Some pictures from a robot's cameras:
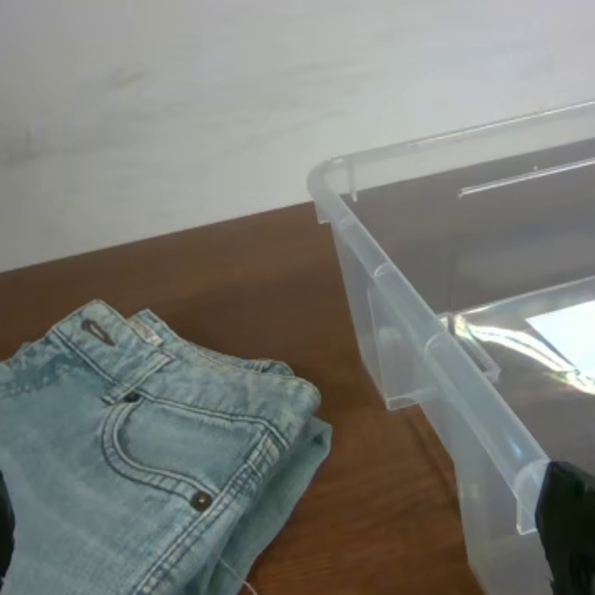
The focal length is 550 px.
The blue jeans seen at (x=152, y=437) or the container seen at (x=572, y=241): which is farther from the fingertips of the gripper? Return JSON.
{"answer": "container"}
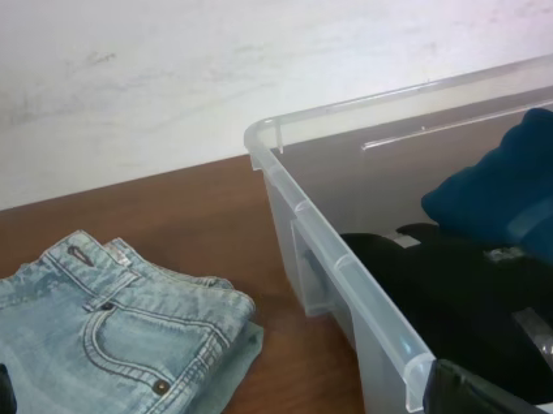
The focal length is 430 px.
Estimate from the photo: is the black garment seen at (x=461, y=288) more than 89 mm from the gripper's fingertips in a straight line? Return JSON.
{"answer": true}
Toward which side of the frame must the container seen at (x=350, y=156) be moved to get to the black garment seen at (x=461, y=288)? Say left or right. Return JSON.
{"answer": "right"}
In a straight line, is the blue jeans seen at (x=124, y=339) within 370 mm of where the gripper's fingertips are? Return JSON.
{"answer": true}
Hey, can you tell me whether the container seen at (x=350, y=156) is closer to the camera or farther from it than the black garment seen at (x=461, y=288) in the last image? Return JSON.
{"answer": "farther"}
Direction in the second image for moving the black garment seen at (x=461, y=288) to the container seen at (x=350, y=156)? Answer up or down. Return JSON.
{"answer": "up"}
